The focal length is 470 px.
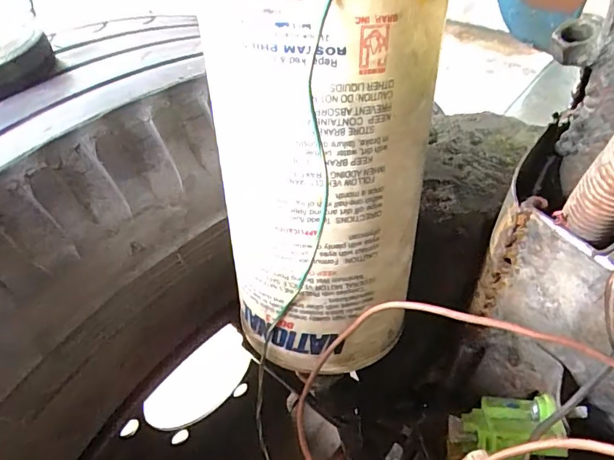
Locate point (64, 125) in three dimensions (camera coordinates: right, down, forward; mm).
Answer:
(-110, -48, 218)

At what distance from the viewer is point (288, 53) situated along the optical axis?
141mm

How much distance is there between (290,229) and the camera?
0.579 feet

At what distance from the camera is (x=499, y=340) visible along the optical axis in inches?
9.69

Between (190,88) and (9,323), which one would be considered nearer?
(9,323)

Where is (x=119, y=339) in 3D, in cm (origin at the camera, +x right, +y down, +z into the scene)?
(-9.3, 5.4, 24.1)

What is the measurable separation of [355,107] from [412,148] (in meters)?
0.034

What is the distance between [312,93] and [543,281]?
0.428ft

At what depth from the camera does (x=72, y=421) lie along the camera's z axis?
0.247 meters

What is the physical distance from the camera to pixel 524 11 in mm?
231

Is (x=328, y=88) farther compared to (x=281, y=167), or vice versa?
(x=281, y=167)

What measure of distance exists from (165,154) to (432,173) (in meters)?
0.138

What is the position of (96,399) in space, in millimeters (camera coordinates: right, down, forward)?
(-108, 87, 251)

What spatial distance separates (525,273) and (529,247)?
0.014 meters

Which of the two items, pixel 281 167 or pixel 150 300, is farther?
pixel 150 300

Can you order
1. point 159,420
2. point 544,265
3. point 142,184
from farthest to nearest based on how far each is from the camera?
1. point 159,420
2. point 142,184
3. point 544,265

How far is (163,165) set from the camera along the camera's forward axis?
235mm

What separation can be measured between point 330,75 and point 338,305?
0.095m

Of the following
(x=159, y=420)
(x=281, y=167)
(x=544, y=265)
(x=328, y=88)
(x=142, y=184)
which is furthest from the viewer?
(x=159, y=420)

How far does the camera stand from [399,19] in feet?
0.447

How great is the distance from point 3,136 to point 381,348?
196 millimetres

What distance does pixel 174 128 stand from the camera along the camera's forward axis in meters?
0.237

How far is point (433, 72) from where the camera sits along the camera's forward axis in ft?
0.517
